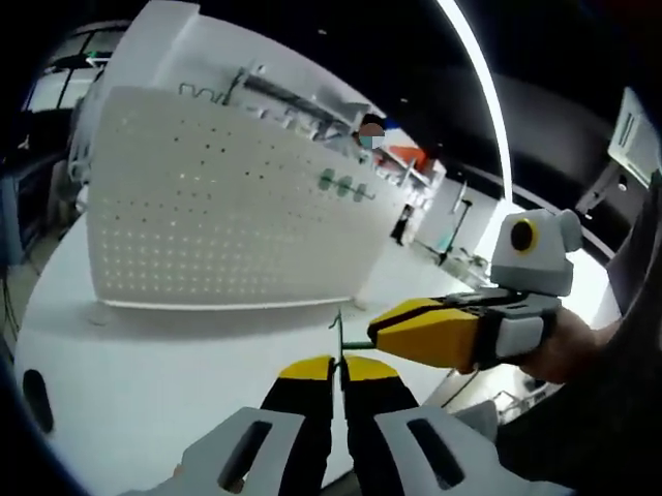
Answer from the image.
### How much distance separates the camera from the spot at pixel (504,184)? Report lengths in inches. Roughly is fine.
141 inches.

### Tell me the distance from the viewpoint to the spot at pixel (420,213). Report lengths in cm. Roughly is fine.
489 centimeters.

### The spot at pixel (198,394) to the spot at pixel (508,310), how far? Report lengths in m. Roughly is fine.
0.37 meters.

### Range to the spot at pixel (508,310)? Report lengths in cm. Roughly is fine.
9 centimeters.

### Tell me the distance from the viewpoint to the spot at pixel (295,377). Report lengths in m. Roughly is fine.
0.08 meters.

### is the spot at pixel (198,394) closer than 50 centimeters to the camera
Yep.

